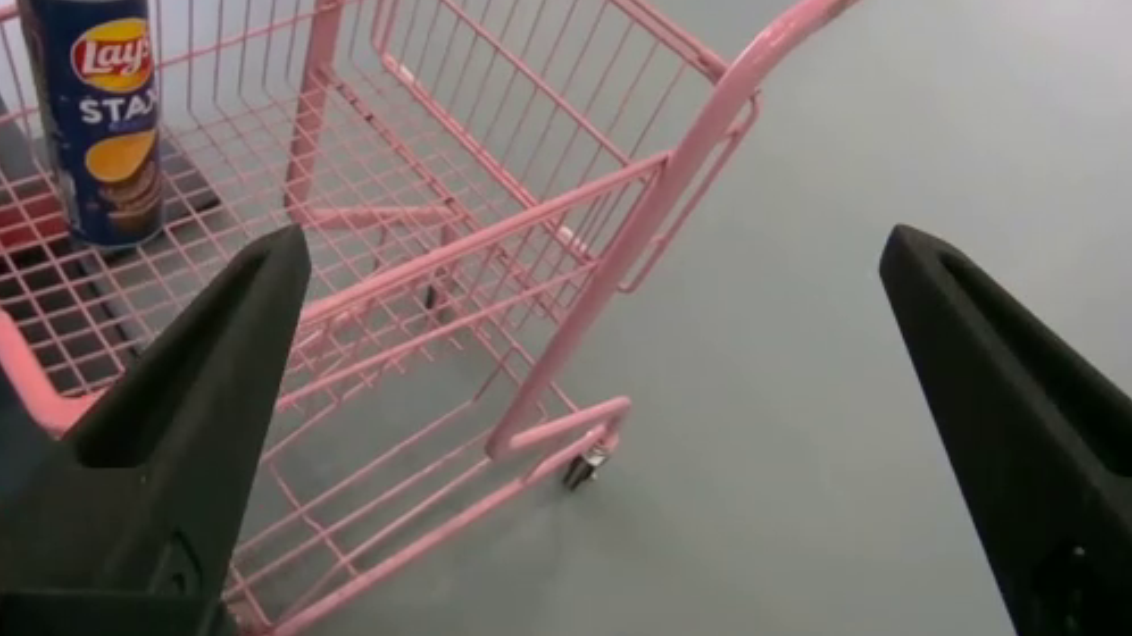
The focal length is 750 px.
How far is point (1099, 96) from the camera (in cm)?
209.3
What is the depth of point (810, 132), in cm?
170.4
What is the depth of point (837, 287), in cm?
143.9
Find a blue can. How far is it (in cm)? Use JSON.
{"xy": [80, 85], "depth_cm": 42.6}
